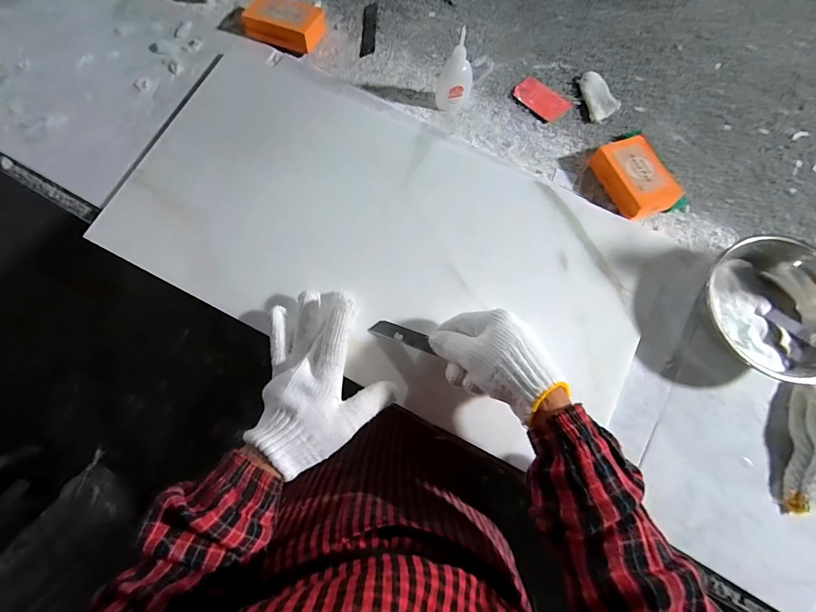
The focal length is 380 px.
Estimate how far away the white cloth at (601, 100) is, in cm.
50.7
